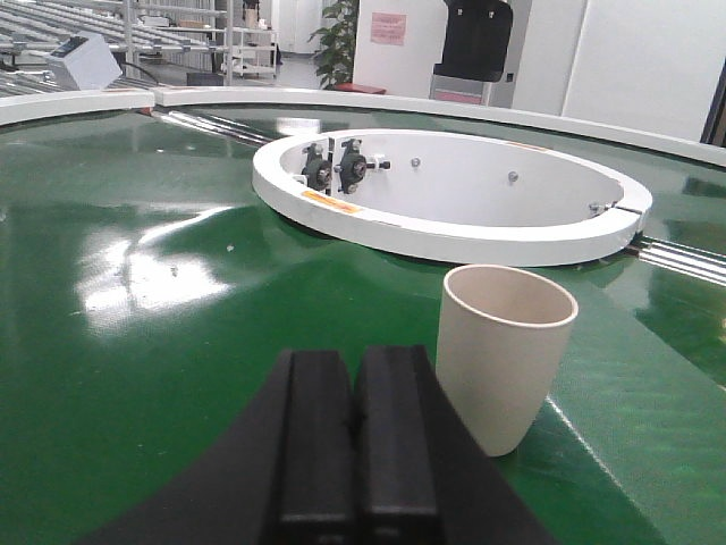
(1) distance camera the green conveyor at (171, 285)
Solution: The depth is 0.509 meters.
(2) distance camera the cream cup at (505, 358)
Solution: The depth is 0.309 meters.
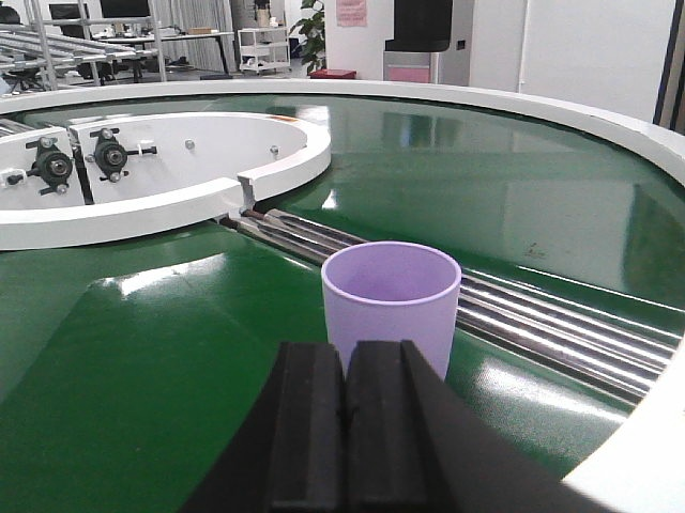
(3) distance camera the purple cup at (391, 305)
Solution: The depth is 0.256 meters.
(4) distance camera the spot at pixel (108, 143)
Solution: The depth is 1.018 meters.
